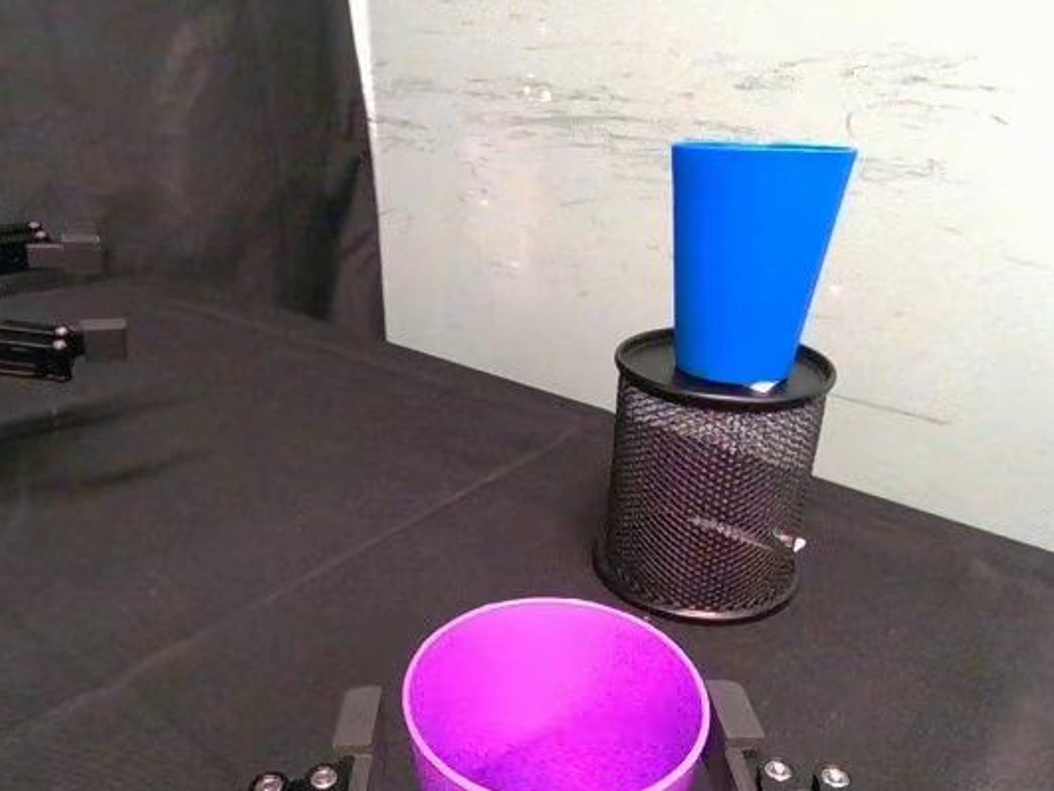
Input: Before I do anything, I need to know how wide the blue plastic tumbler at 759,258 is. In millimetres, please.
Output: 51 millimetres
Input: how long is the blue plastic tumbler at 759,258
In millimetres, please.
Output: 86 millimetres
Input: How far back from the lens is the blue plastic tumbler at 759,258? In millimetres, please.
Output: 263 millimetres
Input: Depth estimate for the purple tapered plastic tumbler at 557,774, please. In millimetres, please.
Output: 207 millimetres
